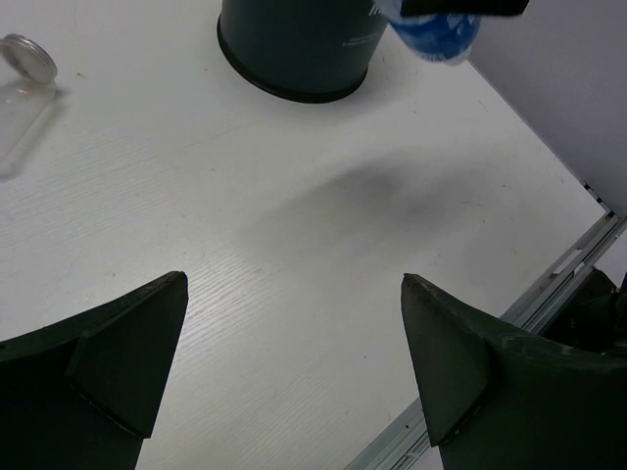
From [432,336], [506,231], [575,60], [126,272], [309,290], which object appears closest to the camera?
[432,336]

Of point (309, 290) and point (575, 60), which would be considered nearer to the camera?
point (309, 290)

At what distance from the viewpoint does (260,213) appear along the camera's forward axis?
1.470 ft

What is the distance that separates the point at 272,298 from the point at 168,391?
0.133 metres

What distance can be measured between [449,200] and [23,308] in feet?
1.667

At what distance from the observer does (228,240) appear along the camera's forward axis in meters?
0.424

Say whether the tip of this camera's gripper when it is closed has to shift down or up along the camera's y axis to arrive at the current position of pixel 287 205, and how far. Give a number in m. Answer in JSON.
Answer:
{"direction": "up", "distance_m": 0.057}

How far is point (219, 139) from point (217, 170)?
46 mm

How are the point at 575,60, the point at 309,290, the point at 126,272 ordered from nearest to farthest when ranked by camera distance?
the point at 126,272
the point at 309,290
the point at 575,60

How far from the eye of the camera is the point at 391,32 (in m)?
0.657

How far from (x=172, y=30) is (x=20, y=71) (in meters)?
0.198

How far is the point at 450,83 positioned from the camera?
64.3cm

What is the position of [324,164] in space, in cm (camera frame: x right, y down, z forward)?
(2.4, -9.6, 50.2)

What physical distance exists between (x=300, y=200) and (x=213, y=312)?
17.1 centimetres

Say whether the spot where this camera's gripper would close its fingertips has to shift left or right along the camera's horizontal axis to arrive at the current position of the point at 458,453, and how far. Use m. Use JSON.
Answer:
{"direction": "right", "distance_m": 0.043}

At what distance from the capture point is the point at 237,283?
16.04 inches

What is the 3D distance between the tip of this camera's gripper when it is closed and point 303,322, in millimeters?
270

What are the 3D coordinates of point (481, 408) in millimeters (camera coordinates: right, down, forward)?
(37, 36, 81)

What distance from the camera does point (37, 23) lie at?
47.2cm

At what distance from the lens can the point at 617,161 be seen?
62.8 cm

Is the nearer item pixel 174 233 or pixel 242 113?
pixel 174 233

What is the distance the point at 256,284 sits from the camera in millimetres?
412

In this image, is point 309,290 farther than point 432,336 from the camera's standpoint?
Yes

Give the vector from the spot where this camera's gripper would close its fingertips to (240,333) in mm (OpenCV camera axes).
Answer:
(-61, 79, 238)

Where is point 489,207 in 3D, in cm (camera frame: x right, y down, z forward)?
(26.4, -4.6, 55.1)

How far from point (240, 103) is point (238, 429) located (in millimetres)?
388

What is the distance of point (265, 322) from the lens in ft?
1.307
